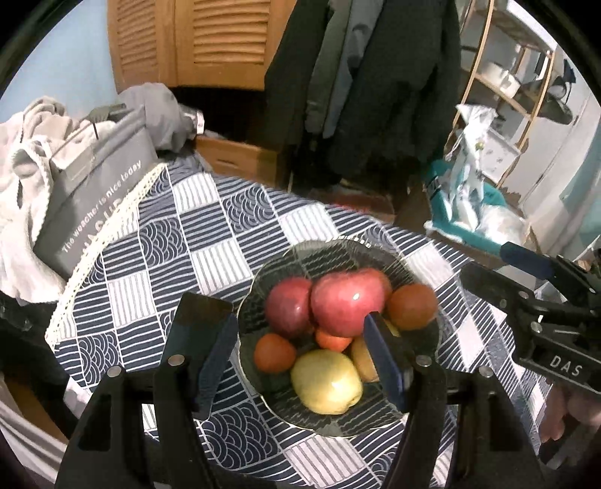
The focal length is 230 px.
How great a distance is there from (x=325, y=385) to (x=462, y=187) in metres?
0.568

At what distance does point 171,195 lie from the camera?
1.129ft

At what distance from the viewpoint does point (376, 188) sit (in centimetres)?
73.8

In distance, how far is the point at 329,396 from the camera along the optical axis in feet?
0.624

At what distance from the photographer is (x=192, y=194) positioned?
0.349 meters

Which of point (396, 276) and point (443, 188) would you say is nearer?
point (396, 276)

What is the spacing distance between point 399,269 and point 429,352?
118 mm

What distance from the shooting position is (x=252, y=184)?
1.194ft

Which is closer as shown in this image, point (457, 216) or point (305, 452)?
point (305, 452)

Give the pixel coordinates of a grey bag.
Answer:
(94, 196)

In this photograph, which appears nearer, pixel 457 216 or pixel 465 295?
pixel 465 295

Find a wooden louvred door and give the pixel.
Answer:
[195,41]

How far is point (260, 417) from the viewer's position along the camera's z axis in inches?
7.95

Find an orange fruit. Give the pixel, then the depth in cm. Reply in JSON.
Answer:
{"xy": [411, 307], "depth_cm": 22.9}

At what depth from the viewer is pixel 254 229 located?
13.50 inches

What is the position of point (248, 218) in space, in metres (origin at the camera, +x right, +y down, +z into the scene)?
(-0.078, -0.054, 0.346)

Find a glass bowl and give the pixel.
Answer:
(382, 407)

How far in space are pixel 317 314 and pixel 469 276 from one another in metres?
0.142

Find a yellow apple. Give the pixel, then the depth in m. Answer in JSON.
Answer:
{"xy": [325, 381], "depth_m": 0.197}

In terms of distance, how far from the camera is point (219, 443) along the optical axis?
176mm

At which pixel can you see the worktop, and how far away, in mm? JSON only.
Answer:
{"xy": [195, 240], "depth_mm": 323}

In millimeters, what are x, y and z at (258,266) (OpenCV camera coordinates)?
(-56, 18, 321)

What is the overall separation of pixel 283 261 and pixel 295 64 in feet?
1.397
